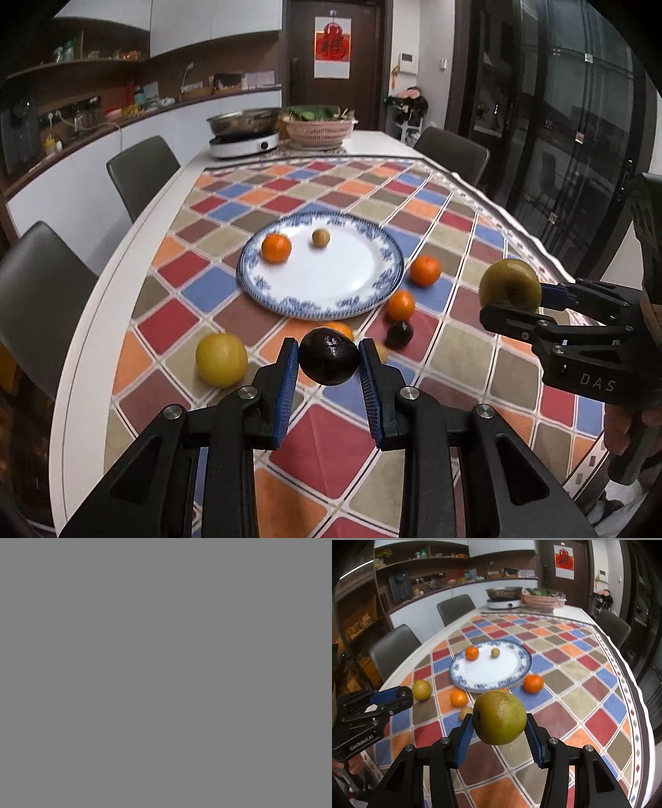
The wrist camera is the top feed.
How far from the dark plum at column 329, row 357 is the blue-rimmed white plate at column 332, row 273 (m)? Number only.
0.220
Of the blue-rimmed white plate at column 332, row 273 and the dark plum at column 329, row 357, is the latter farther from the camera?
no
Range to point column 243, row 277 (m)? Number only.
0.302
Of the two, the small brown fruit at column 321, row 238 and the yellow pear at column 222, row 359, which is closest to the camera?
yellow pear
what is distance between the yellow pear at column 222, row 359 and point column 168, row 344
I need it in m. Number only.
0.103
What's the z-distance of the pan at column 245, row 123 from the camera (m)? Number only.
0.650
Of the checked tablecloth at column 323, row 451 and point column 168, row 344, which one is farther from the camera?
point column 168, row 344
Find the distance between point column 254, row 200 and the camera. I need it in m. Number only.
0.487
